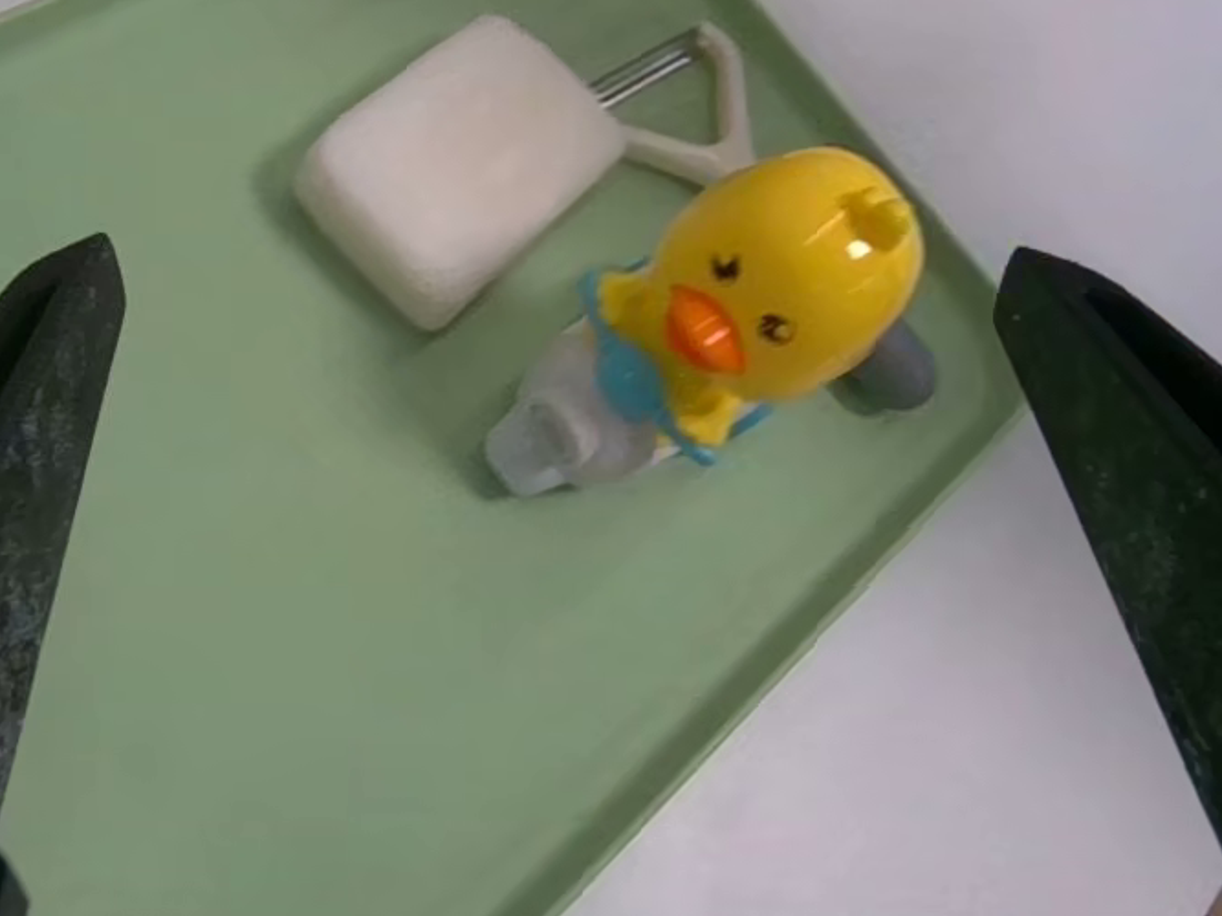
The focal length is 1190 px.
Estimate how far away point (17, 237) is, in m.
0.30
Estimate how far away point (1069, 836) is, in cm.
33.8
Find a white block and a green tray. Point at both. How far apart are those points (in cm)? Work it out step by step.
White block: at (453, 163), depth ≈ 32.3 cm
Green tray: at (396, 676), depth ≈ 29.4 cm
Gap across the image ≈ 13.2 cm
Depth gap = 32.3 - 29.4 = 2.9 cm
Total distance = sqrt(gap across the image^2 + depth gap^2) = sqrt(13.2^2 + 2.9^2) = 13.5 cm
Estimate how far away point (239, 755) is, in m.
0.28
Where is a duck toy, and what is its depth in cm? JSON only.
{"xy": [763, 301], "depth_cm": 24.5}
